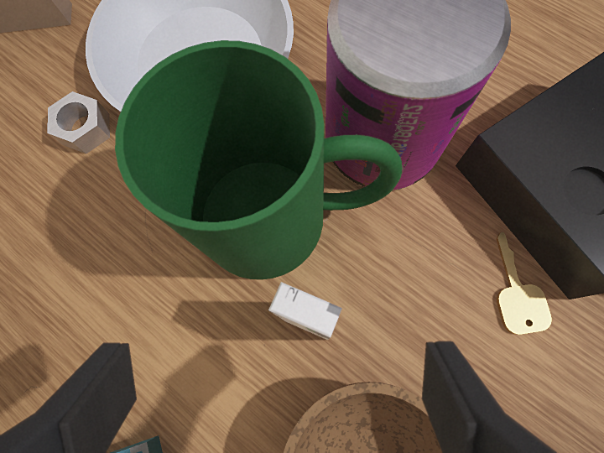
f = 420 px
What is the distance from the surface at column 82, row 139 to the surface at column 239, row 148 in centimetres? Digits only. 11
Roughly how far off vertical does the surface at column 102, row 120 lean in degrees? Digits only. 0
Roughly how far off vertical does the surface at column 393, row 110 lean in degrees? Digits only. 0
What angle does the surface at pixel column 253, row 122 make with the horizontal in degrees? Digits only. 90
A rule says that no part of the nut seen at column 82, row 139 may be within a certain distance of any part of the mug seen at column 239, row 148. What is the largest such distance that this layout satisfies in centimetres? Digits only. 8
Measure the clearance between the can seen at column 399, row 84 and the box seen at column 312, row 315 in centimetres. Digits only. 8
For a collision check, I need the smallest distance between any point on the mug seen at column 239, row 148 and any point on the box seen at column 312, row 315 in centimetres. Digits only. 2
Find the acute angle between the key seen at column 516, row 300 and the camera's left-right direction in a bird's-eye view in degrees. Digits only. 81
